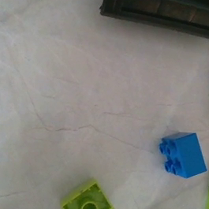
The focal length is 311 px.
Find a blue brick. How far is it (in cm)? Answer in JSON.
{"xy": [182, 154], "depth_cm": 24.2}
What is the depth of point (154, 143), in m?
0.27
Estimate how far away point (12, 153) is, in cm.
24.2
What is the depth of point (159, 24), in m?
0.26
